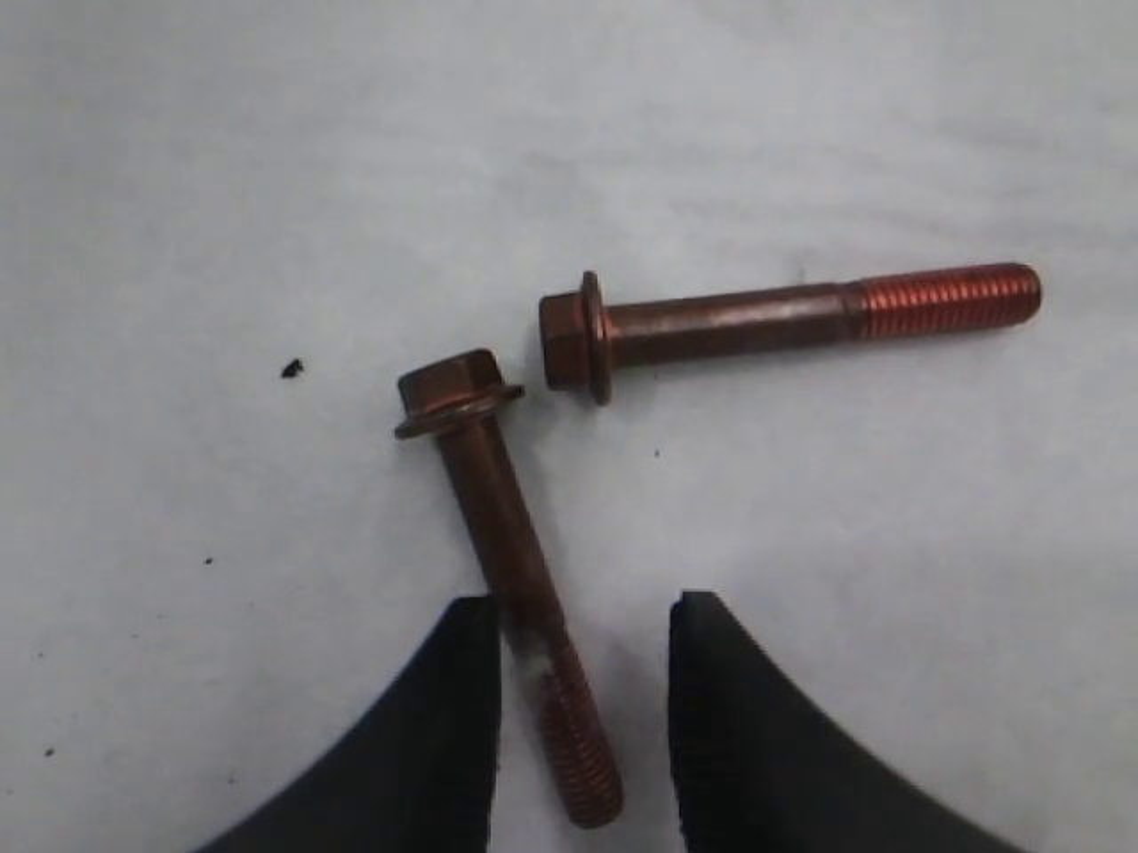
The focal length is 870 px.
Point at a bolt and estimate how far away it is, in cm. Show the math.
Pixel: (452, 398)
Edges: (446, 359), (546, 756)
Size in the image = sqrt((546 - 446)^2 + (756 - 359)^2) = 409 px
Physical size ≈ 6.6 cm
Distance = focal length * physical size / size in the image = 870 * 6.6 / 409 = 14.0 cm
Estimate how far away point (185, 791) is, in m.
0.149
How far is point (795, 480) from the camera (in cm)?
14.3
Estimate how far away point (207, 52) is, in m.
0.149
